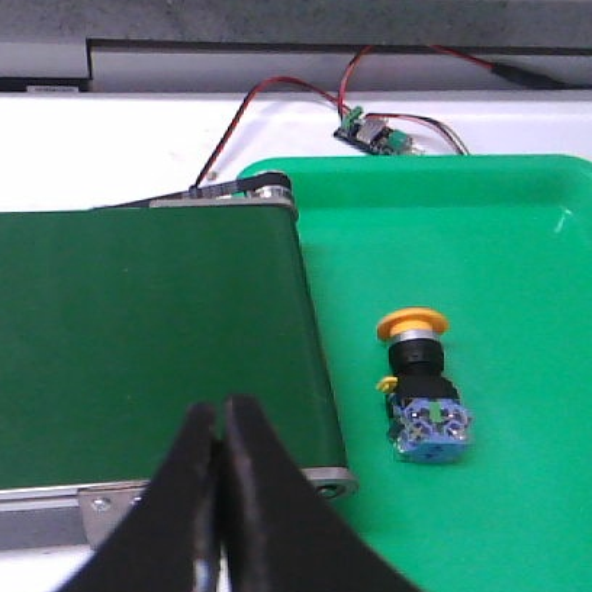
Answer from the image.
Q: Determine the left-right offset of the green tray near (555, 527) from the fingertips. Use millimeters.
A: Right 160 mm
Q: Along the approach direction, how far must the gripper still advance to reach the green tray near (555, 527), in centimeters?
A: About 18.5 cm
